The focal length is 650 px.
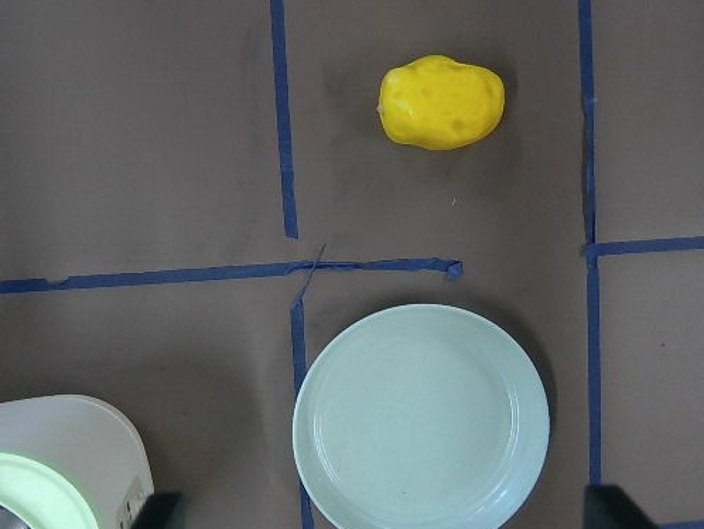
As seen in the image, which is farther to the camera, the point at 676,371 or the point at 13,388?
the point at 676,371

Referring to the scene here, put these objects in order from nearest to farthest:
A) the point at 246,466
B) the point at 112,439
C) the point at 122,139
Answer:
the point at 112,439, the point at 122,139, the point at 246,466

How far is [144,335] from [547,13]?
0.399 meters

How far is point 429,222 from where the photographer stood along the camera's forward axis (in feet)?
1.686

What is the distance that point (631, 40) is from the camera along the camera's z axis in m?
0.510

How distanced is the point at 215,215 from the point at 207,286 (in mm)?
56

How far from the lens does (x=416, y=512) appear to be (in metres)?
0.526

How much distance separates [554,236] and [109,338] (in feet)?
1.178

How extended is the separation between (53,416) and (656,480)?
1.557ft

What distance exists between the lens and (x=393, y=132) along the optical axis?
0.474 meters

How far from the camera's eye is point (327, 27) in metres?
0.494

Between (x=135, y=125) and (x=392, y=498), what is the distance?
13.96 inches

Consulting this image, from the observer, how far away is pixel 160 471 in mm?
520

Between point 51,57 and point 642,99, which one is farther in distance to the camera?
point 642,99

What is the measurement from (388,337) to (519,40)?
0.250 metres

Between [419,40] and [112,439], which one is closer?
[112,439]

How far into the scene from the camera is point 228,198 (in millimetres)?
502

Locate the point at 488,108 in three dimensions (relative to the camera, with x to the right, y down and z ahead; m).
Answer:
(0.096, -0.110, 0.460)

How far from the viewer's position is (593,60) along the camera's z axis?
510mm

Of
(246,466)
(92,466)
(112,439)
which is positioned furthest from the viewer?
(246,466)

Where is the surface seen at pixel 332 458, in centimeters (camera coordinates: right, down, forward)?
(-1.5, 15.3, 51.5)

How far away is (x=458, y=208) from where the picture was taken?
514 millimetres

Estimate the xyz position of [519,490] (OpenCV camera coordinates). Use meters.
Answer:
(0.133, 0.179, 0.523)
